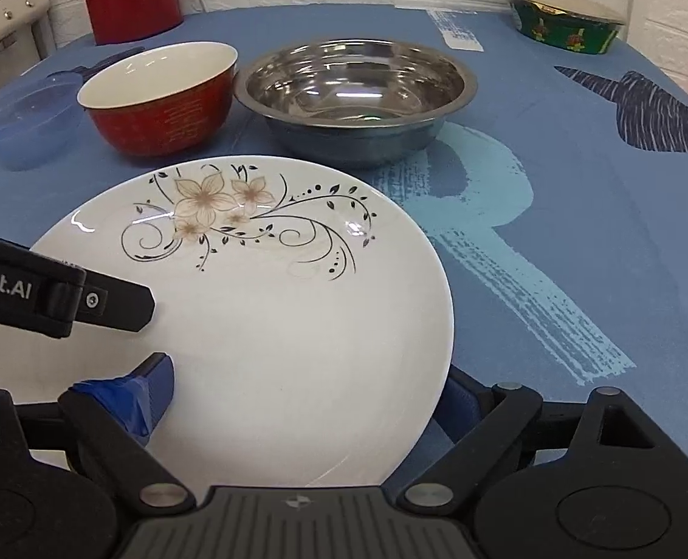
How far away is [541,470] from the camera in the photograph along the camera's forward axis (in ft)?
0.203

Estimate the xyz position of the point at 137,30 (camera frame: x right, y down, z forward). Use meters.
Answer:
(-0.271, -0.333, 0.494)

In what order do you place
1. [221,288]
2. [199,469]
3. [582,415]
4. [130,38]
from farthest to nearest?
[130,38] > [221,288] > [199,469] > [582,415]

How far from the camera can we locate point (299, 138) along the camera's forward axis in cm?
22.5

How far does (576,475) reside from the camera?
6.0cm

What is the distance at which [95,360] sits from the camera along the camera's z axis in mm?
144

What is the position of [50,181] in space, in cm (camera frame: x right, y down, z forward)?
(-20.2, -6.6, 26.1)

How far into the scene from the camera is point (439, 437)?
0.429ft

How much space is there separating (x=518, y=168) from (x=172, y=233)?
20.1cm

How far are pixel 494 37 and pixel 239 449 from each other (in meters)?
0.503

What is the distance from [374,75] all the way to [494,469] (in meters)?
0.270

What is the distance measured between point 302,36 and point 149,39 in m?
0.225

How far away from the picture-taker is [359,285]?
163mm

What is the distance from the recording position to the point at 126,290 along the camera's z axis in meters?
0.137

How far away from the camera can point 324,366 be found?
0.146m

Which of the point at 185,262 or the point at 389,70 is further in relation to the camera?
the point at 389,70

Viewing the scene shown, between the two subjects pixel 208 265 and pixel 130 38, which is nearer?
pixel 208 265

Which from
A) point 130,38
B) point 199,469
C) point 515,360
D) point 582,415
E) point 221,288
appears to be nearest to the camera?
point 582,415

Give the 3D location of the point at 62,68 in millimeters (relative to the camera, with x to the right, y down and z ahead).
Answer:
(-355, -267, 451)

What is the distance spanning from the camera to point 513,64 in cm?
38.5

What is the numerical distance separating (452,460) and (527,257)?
15.8 centimetres

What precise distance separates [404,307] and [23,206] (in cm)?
25.6

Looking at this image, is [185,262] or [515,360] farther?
[185,262]
